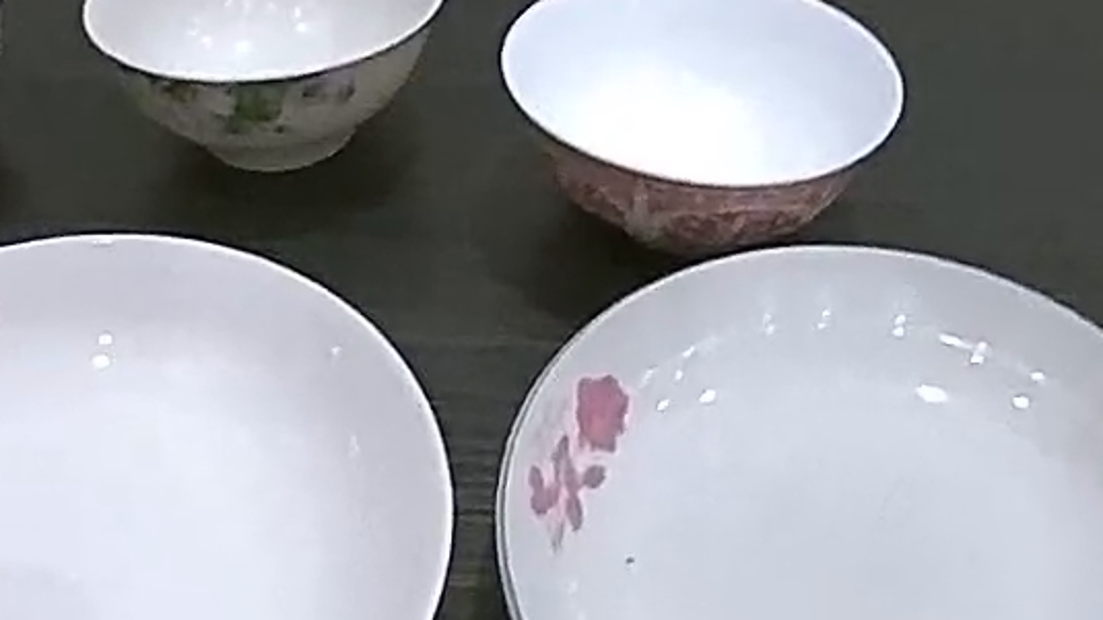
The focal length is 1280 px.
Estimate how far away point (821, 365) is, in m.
0.309
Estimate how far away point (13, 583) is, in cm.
27.4
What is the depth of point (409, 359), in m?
0.333
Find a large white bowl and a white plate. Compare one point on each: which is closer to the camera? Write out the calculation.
Large white bowl: pixel (704, 108), depth: about 38.4 cm
White plate: pixel (829, 515), depth: about 28.6 cm
Comparison: 28.6 < 38.4
Closer: white plate
